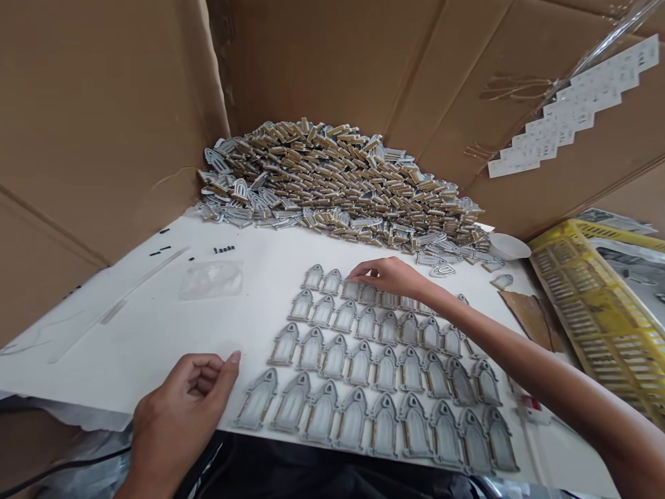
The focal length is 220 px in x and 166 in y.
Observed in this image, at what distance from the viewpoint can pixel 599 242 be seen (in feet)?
1.434

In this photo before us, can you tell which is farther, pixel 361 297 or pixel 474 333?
pixel 361 297

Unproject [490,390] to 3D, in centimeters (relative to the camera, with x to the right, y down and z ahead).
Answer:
(24.4, 29.1, 32.1)

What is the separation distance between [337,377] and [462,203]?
51.2cm

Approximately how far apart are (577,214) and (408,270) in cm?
50.1

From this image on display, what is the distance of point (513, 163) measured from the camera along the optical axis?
0.428 metres

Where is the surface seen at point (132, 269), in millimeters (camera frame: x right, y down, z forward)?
(-350, 47, 415)

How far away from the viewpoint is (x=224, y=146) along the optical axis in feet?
1.750

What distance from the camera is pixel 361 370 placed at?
325 mm

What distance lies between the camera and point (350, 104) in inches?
57.09

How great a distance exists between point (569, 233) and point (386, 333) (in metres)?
0.530

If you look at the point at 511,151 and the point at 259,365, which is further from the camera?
the point at 511,151

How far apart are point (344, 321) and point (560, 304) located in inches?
18.86

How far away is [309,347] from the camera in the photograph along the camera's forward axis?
1.118 ft

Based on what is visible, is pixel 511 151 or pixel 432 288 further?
pixel 511 151

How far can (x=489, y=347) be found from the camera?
0.881ft

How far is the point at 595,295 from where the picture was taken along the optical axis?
1.247ft

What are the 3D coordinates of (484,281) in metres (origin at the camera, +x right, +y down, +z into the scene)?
(0.375, 0.105, 0.508)

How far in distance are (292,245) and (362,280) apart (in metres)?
0.201

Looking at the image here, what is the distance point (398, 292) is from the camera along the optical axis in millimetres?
337

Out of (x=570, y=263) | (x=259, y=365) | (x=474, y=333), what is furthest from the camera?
(x=570, y=263)

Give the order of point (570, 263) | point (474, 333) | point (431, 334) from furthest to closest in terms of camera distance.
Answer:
1. point (570, 263)
2. point (431, 334)
3. point (474, 333)

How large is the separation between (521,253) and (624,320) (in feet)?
0.895
